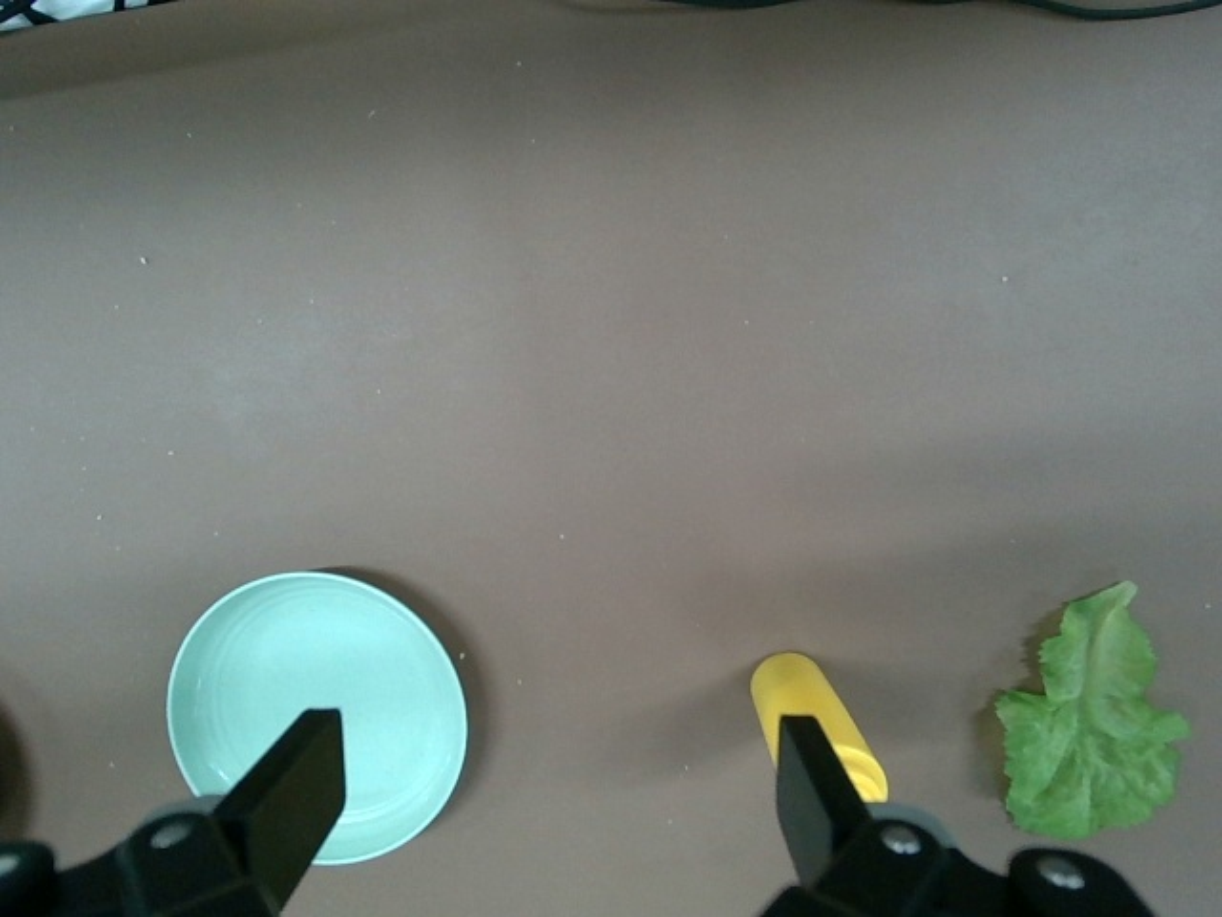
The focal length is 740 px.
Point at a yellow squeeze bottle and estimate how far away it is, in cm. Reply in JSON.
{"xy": [791, 686], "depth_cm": 43.0}
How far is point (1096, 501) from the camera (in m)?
0.462
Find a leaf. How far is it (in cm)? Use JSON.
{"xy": [1093, 765], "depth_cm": 47.0}
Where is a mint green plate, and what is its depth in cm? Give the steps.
Location: (294, 640)
Endpoints: (187, 635), (453, 786)
Span in pixels = √((453 - 187)² + (786 - 635)²) = 306 px
Actual span ≈ 19.8 cm
Distance = focal length × actual span / span in pixels = 740 × 19.8 / 306 = 47.9 cm
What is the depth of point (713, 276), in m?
0.459
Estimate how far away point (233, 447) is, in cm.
48.7
